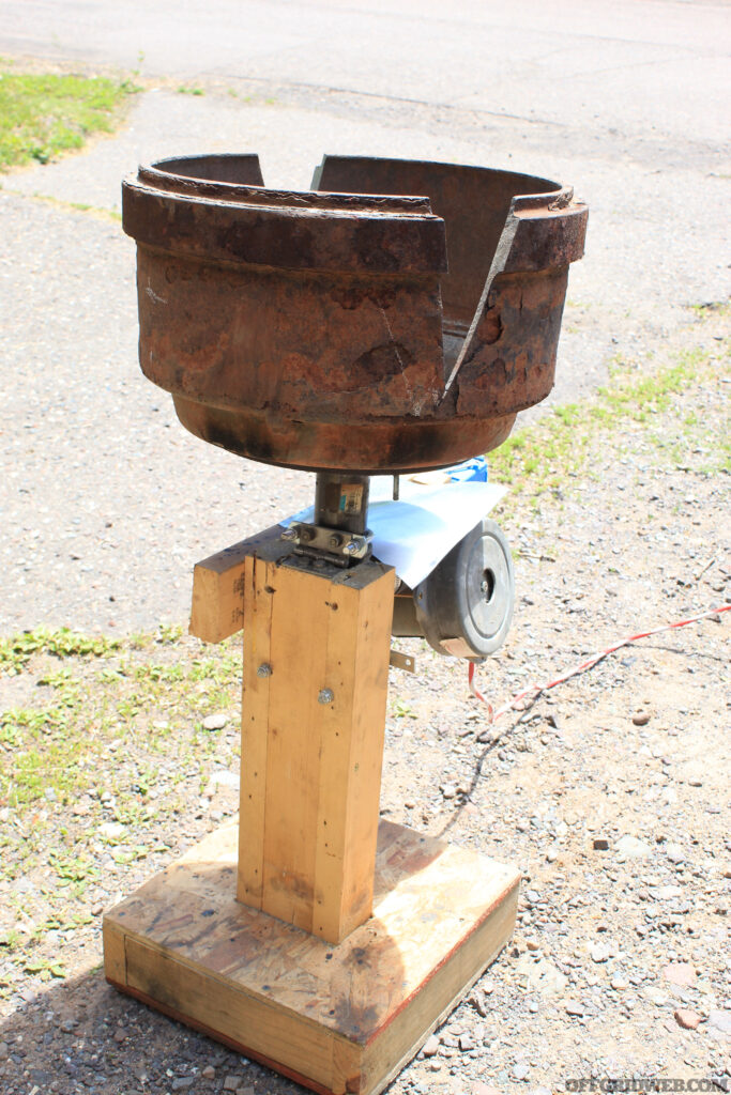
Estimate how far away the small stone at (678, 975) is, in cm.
248.0
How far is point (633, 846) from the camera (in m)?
2.854
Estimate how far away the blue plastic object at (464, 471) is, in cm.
272.1
